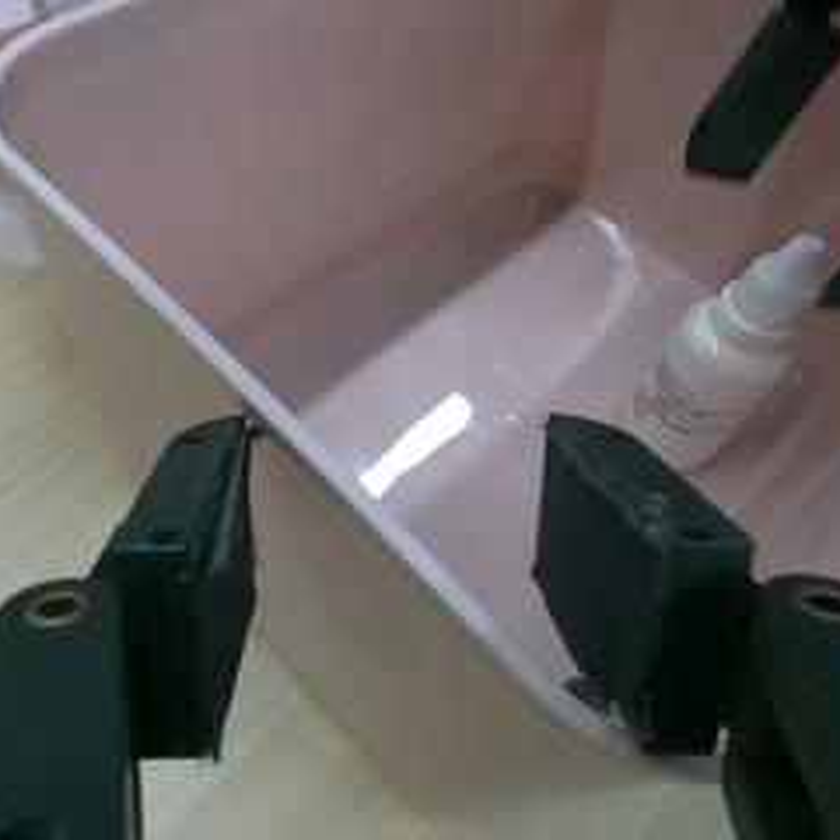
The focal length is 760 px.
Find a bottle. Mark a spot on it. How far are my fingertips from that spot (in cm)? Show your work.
Where the fingertips would meet: pixel (404, 471), depth ≈ 11.4 cm
Bottle: pixel (722, 362), depth ≈ 20.9 cm
Ahead = object depth - fingertip depth = 20.9 - 11.4 = 9.5 cm
Right of the fingertips ≈ 9.6 cm
Down from the fingertips ≈ -2.4 cm
Straight-line distance = √(ahead² + right² + down²) = √(9.5² + 9.6² + (-2.4)²) = 13.7 cm
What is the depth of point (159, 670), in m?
0.069
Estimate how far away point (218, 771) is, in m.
0.189
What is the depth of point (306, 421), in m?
0.240
